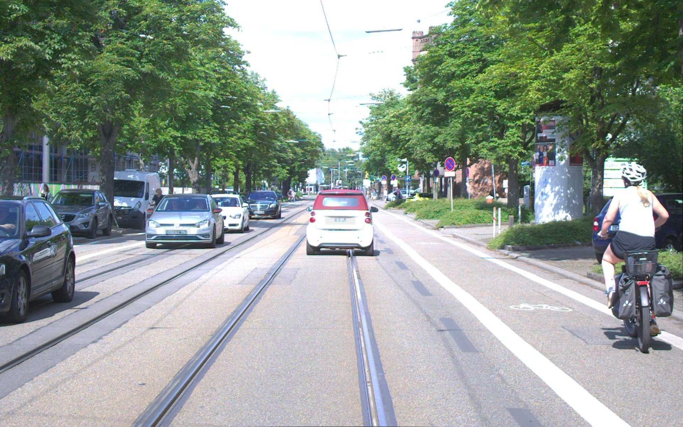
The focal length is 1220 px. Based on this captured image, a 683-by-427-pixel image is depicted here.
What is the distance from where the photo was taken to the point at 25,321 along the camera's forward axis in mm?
13621

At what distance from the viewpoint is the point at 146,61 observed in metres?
44.5

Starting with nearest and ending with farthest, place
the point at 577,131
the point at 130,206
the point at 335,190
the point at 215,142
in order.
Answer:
1. the point at 335,190
2. the point at 577,131
3. the point at 130,206
4. the point at 215,142

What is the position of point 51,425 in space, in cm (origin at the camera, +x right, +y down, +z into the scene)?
(-184, 137, 780)

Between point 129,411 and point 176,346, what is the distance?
351 cm

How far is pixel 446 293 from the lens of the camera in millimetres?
18254

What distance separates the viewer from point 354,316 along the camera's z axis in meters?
14.7

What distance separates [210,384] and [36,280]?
197 inches

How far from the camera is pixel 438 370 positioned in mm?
10420

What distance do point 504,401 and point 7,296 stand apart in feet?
21.1

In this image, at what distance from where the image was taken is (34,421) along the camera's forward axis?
789cm

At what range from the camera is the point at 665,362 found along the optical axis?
37.4 feet

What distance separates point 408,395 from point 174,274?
509 inches

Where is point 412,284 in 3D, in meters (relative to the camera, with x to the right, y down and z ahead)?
(1.20, 1.21, 19.87)

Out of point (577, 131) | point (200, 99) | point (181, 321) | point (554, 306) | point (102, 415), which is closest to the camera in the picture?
point (102, 415)

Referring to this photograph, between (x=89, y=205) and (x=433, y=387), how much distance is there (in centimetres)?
3294

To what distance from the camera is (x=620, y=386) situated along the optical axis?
9.83m

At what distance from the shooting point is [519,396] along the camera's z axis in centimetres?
928

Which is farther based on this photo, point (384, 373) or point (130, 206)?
point (130, 206)

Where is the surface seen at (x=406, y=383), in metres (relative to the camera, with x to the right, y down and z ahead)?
(0.54, 1.37, 9.70)

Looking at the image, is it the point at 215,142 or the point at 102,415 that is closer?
the point at 102,415

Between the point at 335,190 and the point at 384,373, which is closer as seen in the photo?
the point at 384,373

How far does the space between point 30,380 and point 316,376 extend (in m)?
2.27
